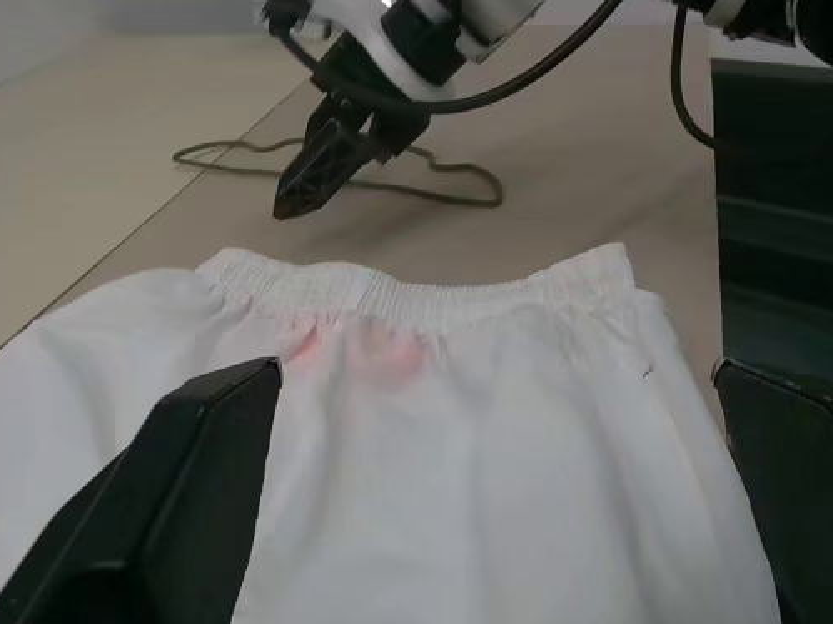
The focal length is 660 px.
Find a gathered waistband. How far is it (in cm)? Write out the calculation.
Location: (277, 287)
Endpoints: (223, 290), (633, 285)
Size in pixels = sqrt((633 - 223)**2 + (290 - 285)**2) = 410 px
Physical size ~ 21.2 cm
Depth = focal length * physical size / size in pixels = 660 * 21.2 / 410 = 34.1 cm
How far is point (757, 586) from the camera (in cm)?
21.3
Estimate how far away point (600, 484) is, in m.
0.228
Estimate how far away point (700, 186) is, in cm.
41.4
